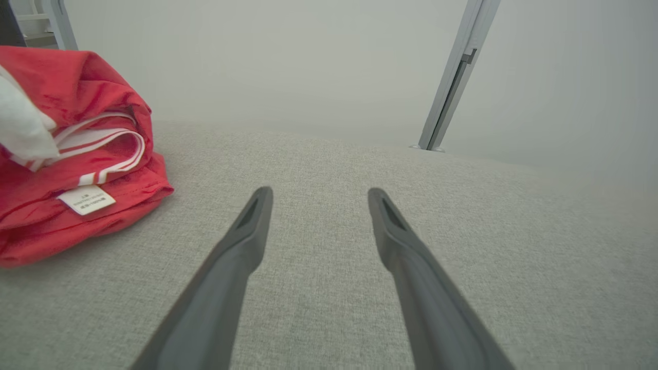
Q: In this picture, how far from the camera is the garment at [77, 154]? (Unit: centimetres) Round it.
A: 20
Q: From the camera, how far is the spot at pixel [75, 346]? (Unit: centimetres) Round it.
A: 14
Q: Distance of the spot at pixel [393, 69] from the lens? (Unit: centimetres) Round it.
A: 61
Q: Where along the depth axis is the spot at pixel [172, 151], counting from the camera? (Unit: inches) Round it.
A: 13
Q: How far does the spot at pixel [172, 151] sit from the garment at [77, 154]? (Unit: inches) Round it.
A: 5
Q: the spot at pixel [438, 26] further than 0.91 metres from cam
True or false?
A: false
